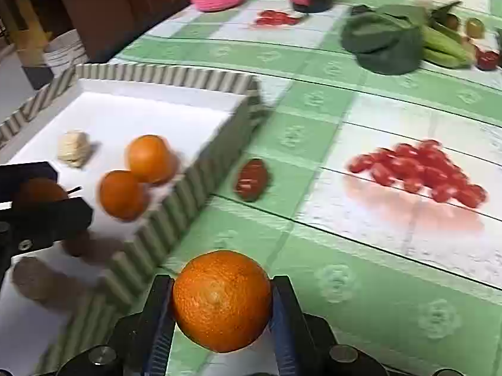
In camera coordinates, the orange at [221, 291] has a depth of 104 mm.
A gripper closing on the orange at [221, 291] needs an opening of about 30 mm.
